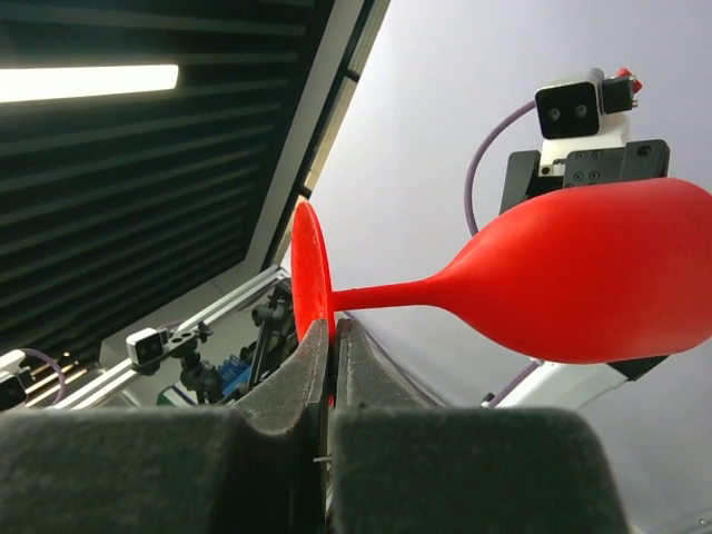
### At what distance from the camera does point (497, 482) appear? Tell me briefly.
Estimated at 3.0 centimeters.

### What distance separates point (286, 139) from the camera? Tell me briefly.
Approximately 304.6 centimeters.

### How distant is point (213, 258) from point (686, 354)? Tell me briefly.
~304.6 centimeters

